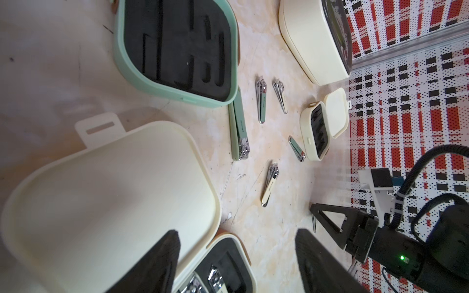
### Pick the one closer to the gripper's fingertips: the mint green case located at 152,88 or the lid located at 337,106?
the mint green case

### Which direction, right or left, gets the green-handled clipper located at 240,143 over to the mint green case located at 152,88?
left

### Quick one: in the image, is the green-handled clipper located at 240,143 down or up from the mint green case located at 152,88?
down

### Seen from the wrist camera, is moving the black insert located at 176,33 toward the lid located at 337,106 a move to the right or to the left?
right

